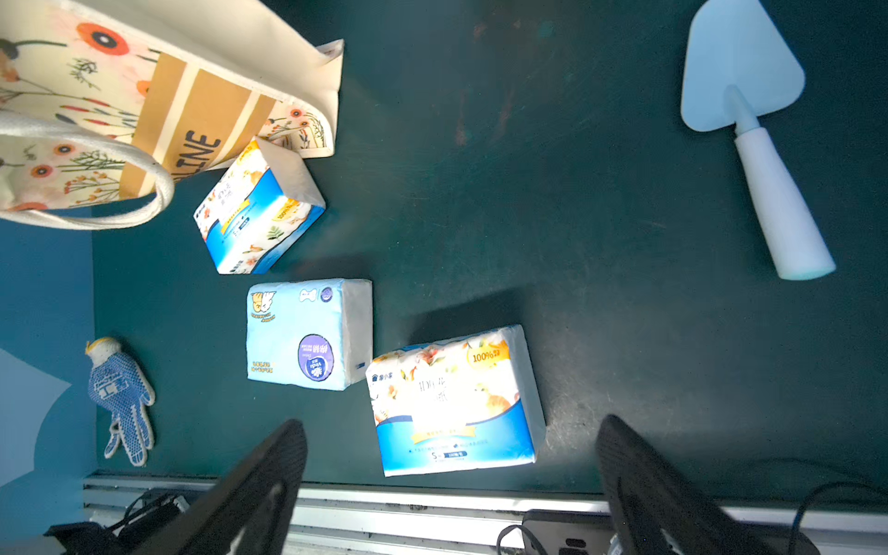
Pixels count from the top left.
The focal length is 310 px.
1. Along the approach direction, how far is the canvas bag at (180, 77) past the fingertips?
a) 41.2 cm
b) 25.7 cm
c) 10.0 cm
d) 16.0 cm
b
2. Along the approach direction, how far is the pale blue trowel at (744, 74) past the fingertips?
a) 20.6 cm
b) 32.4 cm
a
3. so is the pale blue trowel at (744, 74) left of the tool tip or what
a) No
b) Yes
a
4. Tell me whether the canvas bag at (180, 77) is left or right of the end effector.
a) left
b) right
a
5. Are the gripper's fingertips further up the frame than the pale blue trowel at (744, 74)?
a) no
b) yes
a
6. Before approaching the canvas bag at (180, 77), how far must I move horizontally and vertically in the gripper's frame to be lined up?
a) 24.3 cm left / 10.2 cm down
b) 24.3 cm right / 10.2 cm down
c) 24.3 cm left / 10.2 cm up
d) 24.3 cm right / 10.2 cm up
c
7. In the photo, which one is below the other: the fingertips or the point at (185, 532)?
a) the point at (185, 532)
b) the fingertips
a
